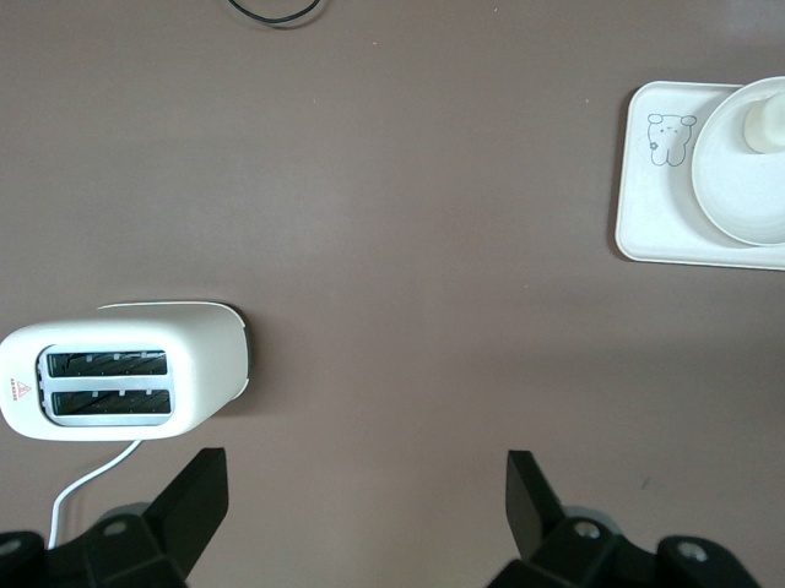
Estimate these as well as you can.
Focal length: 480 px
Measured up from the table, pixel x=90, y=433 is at 15 centimeters.
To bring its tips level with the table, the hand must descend 47 centimeters.
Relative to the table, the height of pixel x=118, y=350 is 16 centimeters.
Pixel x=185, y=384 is 16 centimeters above the table.
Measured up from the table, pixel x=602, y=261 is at 0 centimeters.
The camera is 62 centimeters above the table.
